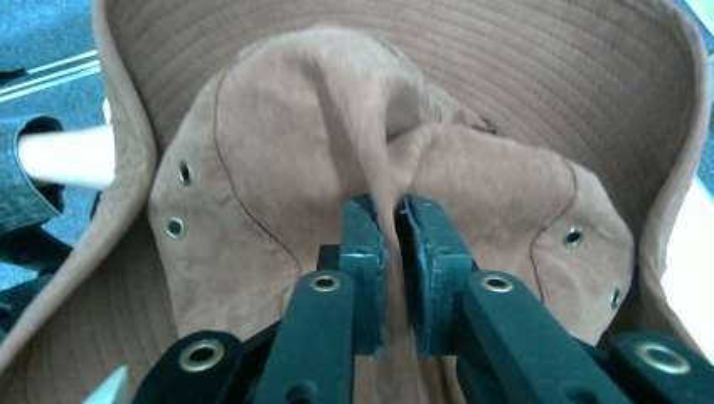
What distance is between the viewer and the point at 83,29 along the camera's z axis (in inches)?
43.24

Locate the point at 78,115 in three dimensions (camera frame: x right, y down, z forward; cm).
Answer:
(-77.5, -24.1, 101.2)

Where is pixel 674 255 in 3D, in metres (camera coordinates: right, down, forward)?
(0.353, 0.059, 0.403)

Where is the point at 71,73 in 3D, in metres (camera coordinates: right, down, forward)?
(-0.826, -0.373, 1.053)

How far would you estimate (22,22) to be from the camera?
1097mm

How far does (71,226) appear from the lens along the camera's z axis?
85.2cm

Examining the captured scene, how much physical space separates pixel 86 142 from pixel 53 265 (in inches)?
10.45

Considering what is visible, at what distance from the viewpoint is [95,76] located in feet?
3.447

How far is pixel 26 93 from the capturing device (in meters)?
1.027

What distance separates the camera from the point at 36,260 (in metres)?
0.442

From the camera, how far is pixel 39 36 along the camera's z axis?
1.086 m

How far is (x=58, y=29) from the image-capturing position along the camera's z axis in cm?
109.6

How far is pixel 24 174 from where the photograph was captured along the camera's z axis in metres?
0.291
